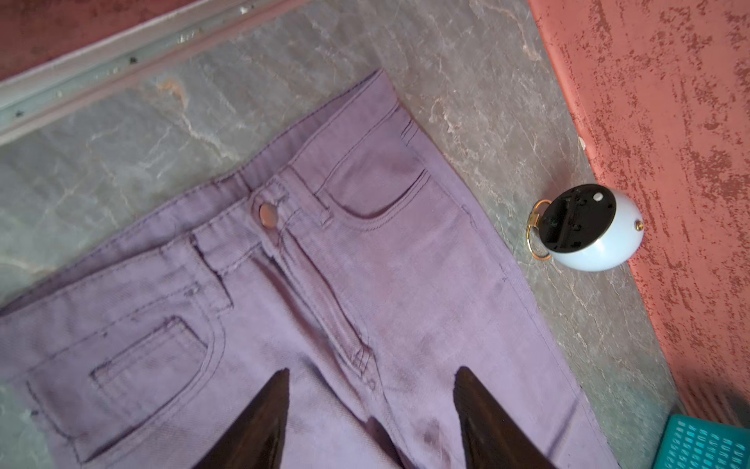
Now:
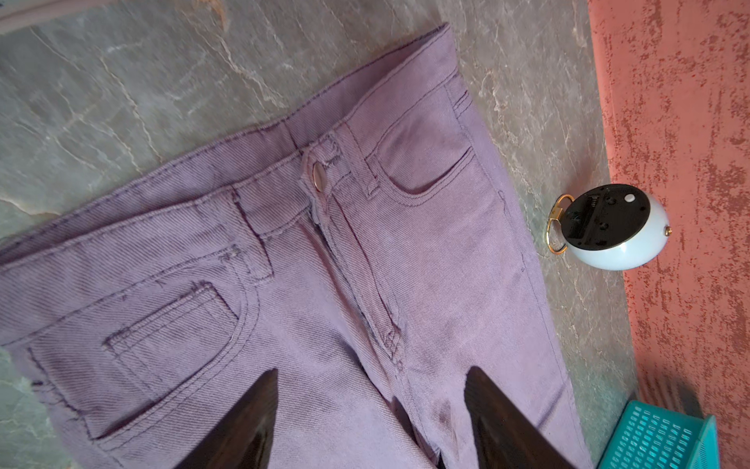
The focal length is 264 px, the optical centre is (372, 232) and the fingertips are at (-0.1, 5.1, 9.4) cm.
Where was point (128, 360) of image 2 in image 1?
[110, 390]
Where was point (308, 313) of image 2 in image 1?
[273, 338]
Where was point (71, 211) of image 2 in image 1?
[63, 267]
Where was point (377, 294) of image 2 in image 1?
[342, 316]
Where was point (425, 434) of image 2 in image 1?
[411, 456]
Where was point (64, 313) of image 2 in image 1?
[55, 351]
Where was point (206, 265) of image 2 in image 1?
[174, 301]
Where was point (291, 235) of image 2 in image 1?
[245, 268]
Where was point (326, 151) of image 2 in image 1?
[273, 192]
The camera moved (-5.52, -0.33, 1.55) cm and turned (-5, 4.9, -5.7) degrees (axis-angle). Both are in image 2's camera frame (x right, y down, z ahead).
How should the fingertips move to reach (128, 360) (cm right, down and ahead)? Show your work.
In image 1: (110, 390)
Lens distortion: small
Without the rotation = (110, 390) rotated by (5, -4.9, 5.7) degrees = (60, 345)
Disparity in x = 60 − 128 = -68 px
Pixels from centre = 60 − 372 = -312 px
Depth = (focal length × move right − pixels from centre × move ahead) ÷ disparity = (264 × (-5.52) − (-312) × 1.55) ÷ (-68) = (-1457.28 − (-483.6)) ÷ (-68) = -973.68 ÷ (-68) = 14.3 cm
Right of the camera ≈ -13.3 cm
Down from the camera ≈ 6.6 cm
From the fingertips = (right, down, depth) − fingertips = (-13.3, 6.6, 14.3) − (-0.1, 5.1, 9.4) = (-13.2, 1.5, 4.9) cm
Would the fingertips close on that exact spot? no
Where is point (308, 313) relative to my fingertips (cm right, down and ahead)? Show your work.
In image 1: (273, 338)
Lens distortion: small
Without the rotation = (273, 338) rotated by (5, -4.9, 5.7) degrees = (241, 304)
Disparity in x = 241 − 308 = -67 px
Pixels from centre = 241 − 372 = -131 px
Depth = (focal length × move right − pixels from centre × move ahead) ÷ disparity = (264 × (-5.52) − (-131) × 1.55) ÷ (-67) = (-1457.28 − (-203.05)) ÷ (-67) = -1254.23 ÷ (-67) = 18.7 cm
Right of the camera ≈ -4.5 cm
Down from the camera ≈ 5.4 cm
From the fingertips = (right, down, depth) − fingertips = (-4.5, 5.4, 18.7) − (-0.1, 5.1, 9.4) = (-4.4, 0.3, 9.3) cm
Would the fingertips close on that exact spot? no
